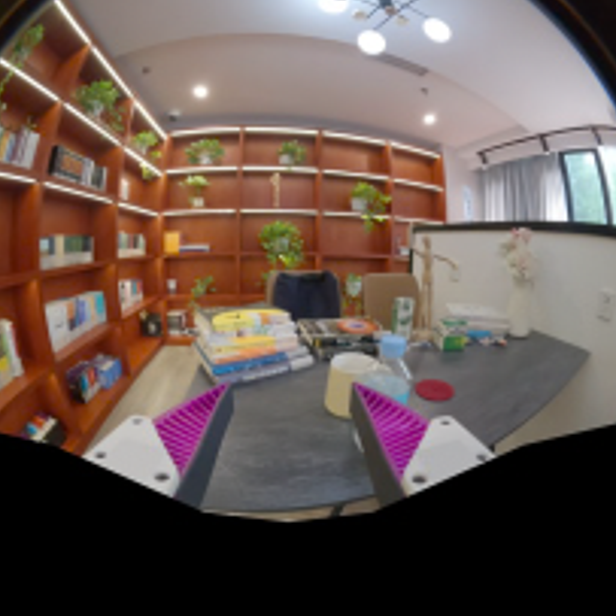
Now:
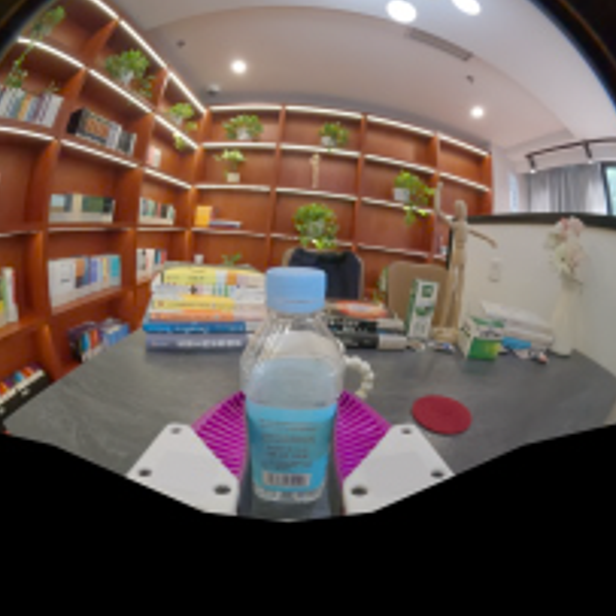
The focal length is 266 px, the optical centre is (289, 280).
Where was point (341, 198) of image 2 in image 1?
[302, 214]
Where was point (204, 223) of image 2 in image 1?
[174, 249]
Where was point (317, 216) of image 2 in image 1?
[282, 233]
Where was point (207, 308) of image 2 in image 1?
[256, 346]
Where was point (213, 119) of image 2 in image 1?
[174, 145]
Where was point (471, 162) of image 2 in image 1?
[423, 164]
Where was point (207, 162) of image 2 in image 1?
[171, 188]
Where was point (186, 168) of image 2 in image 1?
[151, 196]
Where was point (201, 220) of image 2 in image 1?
[171, 246]
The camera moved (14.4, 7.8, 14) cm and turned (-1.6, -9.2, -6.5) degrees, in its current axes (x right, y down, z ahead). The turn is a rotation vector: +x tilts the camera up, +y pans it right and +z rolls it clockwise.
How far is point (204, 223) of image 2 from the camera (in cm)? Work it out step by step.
In image 1: (174, 249)
Lens distortion: too large to triangulate
Estimated depth ≈ 254.8 cm
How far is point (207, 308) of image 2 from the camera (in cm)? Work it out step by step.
In image 1: (256, 346)
Lens distortion: small
Corrected for the turn = (256, 346) rotated by (1.6, 9.2, 6.5) degrees = (292, 336)
Disparity in x = 292 - 207 = 85 px
Pixels from centre = 292 - 289 = 3 px
Depth = (focal length · move right - pixels from centre · move ahead) / disparity = (266 · 14.4 - 3 · 14) / 85 = (3830.4 - 42) / 85 = 3788.4 / 85 = 44.6 cm
